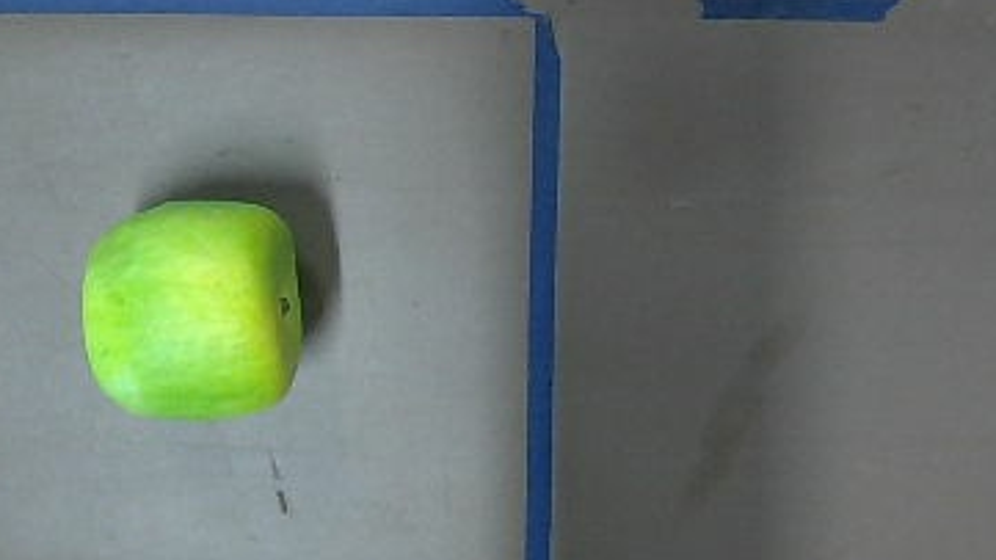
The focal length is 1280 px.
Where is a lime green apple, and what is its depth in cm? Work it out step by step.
Position in the image: (191, 313)
Opposite edges: (81, 310), (302, 310)
Apparent size = 302 - 81 = 221 px
True size ≈ 7.4 cm
Depth = focal length · true size / apparent size = 1280 · 7.4 / 221 = 42.9 cm
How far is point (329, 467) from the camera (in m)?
0.50
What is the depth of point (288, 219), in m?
0.48
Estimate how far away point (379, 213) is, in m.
0.48
